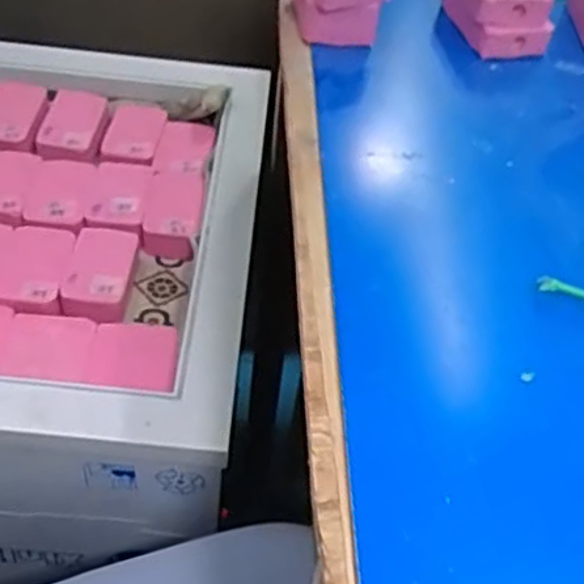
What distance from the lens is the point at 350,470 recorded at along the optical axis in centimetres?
28.8

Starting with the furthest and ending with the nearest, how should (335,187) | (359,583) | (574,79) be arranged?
(574,79) > (335,187) > (359,583)

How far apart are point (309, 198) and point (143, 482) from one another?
0.743 feet

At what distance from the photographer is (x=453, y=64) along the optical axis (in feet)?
1.587

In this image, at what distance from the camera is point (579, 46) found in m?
0.510

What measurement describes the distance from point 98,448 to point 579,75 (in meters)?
0.372

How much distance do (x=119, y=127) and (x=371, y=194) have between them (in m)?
0.362

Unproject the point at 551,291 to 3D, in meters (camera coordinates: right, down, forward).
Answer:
(0.114, 0.000, 0.349)

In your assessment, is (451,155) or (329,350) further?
(451,155)

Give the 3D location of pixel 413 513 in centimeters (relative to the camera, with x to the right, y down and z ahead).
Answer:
(4.3, 7.8, 27.7)

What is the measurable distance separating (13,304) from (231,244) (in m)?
0.159

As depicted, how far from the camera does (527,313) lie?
13.44 inches

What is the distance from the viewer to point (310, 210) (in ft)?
1.257

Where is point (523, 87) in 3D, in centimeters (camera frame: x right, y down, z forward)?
(14.0, -12.4, 47.8)

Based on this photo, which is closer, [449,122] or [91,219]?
[449,122]

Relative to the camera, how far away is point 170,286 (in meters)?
0.599

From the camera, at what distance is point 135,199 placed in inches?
24.14

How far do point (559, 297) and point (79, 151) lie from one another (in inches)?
17.41

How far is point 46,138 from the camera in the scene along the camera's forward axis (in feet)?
2.137

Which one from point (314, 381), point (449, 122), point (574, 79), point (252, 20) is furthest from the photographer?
point (252, 20)

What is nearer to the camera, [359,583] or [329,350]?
[359,583]

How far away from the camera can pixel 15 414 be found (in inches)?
18.15

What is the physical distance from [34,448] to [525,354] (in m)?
0.294
